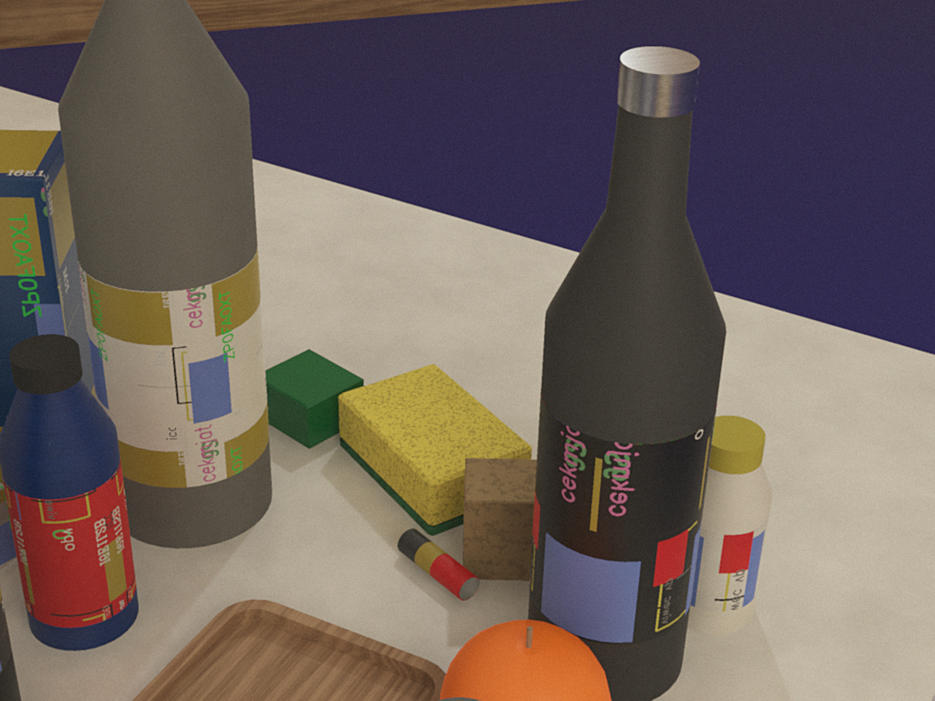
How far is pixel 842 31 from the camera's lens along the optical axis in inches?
136.86

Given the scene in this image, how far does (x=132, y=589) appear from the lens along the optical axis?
71.5 centimetres

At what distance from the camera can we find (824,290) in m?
2.384

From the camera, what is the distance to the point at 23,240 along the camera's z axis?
28.71 inches

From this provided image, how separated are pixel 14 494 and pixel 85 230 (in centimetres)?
12.7

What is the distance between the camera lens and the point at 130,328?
0.704 meters

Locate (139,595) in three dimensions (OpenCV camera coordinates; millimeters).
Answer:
(-166, 124, 740)

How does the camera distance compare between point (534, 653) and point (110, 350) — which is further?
point (110, 350)

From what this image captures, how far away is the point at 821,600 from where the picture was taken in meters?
0.747

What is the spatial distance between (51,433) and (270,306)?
355 mm

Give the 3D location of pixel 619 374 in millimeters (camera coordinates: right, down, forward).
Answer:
(61, 9, 585)

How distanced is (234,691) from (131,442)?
5.59 inches

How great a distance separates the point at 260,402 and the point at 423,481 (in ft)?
0.312

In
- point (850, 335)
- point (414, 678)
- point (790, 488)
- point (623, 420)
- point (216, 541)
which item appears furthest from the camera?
point (850, 335)

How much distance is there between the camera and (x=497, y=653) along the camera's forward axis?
614mm

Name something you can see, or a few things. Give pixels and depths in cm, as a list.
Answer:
- battery [438, 564]: 74.6 cm
- block [307, 396]: 84.3 cm

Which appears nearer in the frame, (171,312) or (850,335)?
(171,312)

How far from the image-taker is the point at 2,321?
0.753 m
